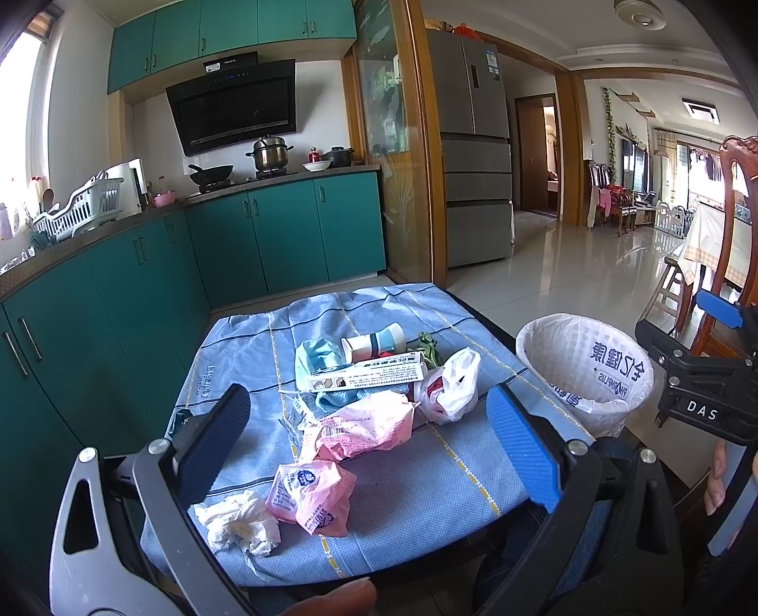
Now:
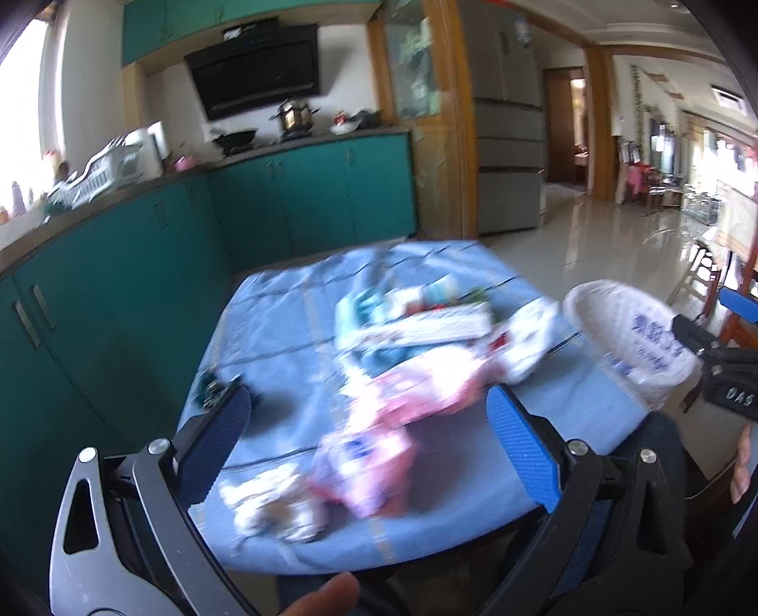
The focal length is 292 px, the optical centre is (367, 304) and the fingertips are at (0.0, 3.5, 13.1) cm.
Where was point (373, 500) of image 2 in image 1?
[314, 521]
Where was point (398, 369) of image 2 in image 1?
[345, 409]
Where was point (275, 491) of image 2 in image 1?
[238, 511]
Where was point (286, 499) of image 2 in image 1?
[247, 518]
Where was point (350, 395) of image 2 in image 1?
[305, 432]
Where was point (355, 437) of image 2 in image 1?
[303, 468]
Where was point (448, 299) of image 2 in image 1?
[394, 345]
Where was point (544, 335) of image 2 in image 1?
[473, 379]
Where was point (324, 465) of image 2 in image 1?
[278, 491]
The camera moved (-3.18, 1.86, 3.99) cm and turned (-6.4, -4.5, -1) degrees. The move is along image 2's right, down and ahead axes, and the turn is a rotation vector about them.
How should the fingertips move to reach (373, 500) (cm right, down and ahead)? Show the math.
Same point in image 1: (314, 521)
Lens distortion: too large to triangulate
Estimated depth: about 15.7 cm
Right of the camera: about 0.4 cm
Down from the camera: about 12.6 cm
From the fingertips = (right, down, depth) - fingertips = (0.4, 12.6, 15.7) - (0.0, 3.5, 13.1) = (0.4, 9.1, 2.6) cm
Is that point where the fingertips would close? no
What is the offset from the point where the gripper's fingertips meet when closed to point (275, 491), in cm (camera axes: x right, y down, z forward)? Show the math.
Same point in image 1: (238, 511)
Lens distortion: too large to triangulate
Estimated depth: about 17.2 cm
Right of the camera: about -6.7 cm
Down from the camera: about 13.5 cm
From the fingertips = (right, down, depth) - fingertips = (-6.7, 13.5, 17.2) - (0.0, 3.5, 13.1) = (-6.7, 10.0, 4.1) cm
Is that point where the fingertips would close? no
